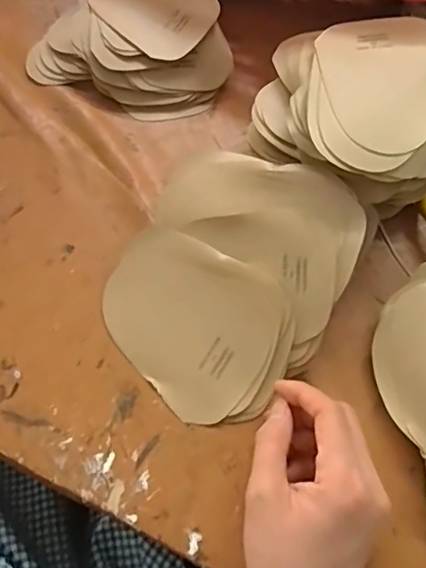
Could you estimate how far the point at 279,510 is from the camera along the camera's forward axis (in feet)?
1.03

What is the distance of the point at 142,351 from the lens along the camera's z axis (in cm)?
40.1

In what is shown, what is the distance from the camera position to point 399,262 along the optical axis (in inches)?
16.89

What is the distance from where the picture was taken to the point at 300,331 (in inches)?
14.85

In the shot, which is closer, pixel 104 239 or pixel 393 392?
pixel 393 392

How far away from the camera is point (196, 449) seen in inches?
15.05

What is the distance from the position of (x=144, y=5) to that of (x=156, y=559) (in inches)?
19.19

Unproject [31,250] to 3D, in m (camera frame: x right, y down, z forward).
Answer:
(-0.152, -0.029, 0.426)

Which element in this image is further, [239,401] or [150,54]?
[150,54]

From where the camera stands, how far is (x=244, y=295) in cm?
38.3

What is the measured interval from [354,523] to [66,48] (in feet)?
1.47

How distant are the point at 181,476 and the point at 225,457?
3.2 cm

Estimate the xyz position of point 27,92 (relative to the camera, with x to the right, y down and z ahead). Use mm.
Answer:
(-187, -191, 482)

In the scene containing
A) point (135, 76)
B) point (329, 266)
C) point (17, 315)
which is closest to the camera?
point (329, 266)

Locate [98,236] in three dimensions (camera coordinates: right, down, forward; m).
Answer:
(-0.097, -0.041, 0.431)

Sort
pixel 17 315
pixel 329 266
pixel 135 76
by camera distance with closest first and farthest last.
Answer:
pixel 329 266
pixel 17 315
pixel 135 76

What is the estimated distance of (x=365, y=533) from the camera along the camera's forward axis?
306 mm

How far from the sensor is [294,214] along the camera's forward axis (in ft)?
1.23

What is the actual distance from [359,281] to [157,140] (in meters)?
0.22

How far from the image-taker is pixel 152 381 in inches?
15.61

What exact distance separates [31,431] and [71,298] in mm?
99

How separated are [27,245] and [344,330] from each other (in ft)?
0.86

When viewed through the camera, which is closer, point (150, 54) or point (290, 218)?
point (290, 218)
